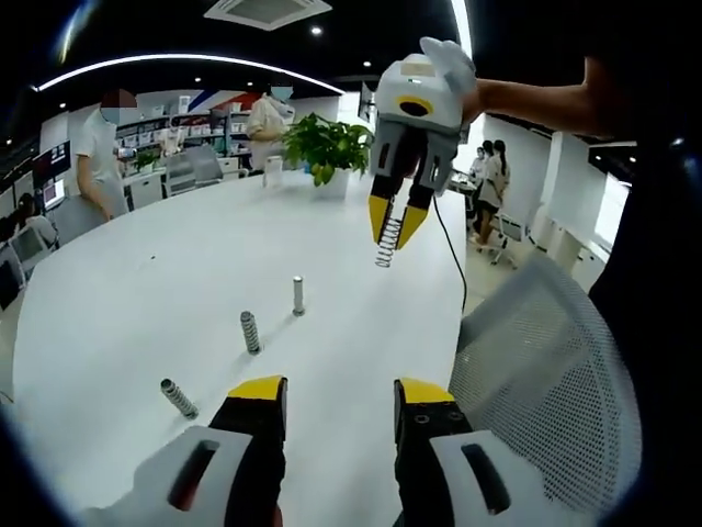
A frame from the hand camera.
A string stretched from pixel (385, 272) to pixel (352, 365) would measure 22 centimeters.
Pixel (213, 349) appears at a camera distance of 24 centimeters.
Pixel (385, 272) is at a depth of 43 centimeters.
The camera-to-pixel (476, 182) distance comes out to 272 centimeters.
